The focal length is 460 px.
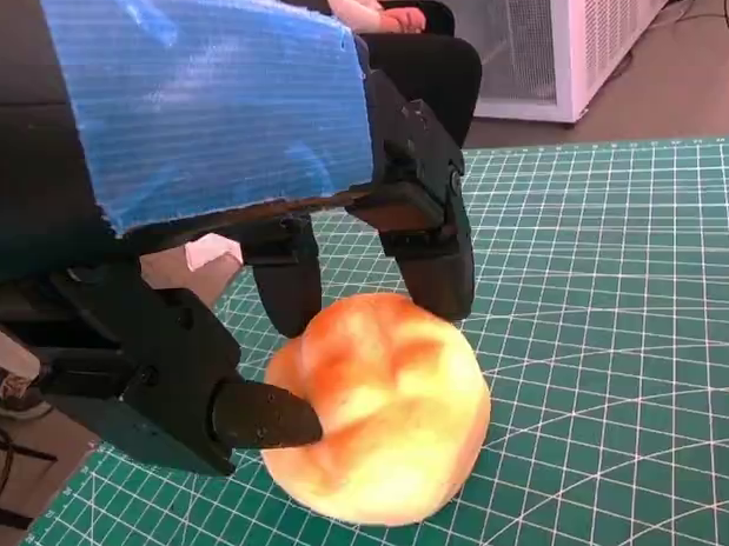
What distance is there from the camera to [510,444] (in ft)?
0.505

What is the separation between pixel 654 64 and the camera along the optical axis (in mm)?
1640

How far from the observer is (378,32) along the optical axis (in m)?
1.062

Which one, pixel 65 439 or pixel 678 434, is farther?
pixel 65 439

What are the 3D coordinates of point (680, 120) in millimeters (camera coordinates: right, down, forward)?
(944, -456, 1365)

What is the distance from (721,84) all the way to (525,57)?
60.0 centimetres

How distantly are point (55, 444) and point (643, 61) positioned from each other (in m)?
2.279

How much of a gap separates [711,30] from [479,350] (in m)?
2.155

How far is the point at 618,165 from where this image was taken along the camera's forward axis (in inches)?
9.48

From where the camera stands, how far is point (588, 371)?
16.4 cm

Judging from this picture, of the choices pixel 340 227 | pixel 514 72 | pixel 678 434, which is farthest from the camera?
pixel 514 72

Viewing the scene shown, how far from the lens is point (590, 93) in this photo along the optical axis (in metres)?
1.565

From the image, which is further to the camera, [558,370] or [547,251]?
[547,251]

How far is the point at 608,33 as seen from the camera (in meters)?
1.563

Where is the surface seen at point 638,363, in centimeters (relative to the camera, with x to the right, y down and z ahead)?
(9.6, 3.2, 16.0)

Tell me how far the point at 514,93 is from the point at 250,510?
5.917 feet

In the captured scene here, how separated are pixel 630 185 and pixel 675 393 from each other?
11.8 cm

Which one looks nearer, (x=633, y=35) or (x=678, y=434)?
(x=678, y=434)

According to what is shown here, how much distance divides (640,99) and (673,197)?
159.2 cm

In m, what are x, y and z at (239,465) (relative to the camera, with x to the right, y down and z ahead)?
(-0.049, 0.076, 0.181)

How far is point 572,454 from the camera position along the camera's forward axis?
0.477ft

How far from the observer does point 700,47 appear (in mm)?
1623

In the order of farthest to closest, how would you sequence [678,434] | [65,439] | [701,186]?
[65,439] > [701,186] > [678,434]
